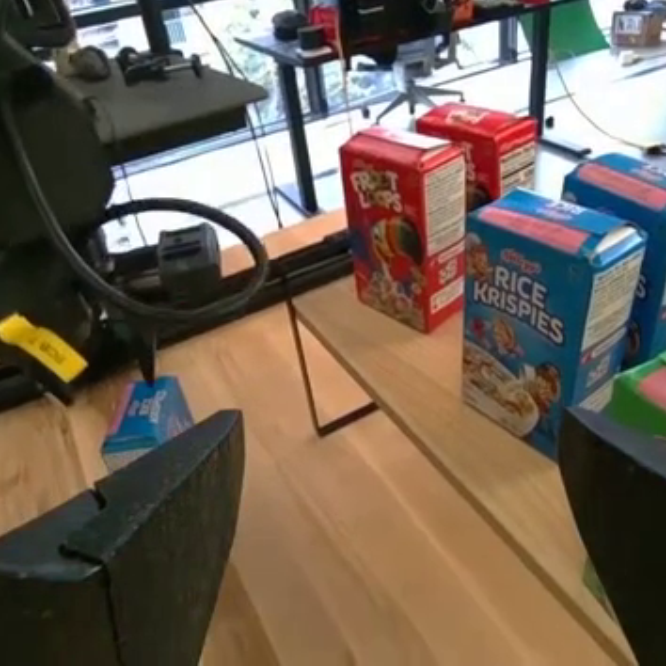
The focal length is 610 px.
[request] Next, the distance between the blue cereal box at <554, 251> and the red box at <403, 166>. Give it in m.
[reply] 0.131 meters
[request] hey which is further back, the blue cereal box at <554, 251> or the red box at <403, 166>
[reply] The red box
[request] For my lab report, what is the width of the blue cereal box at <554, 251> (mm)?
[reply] 77 millimeters
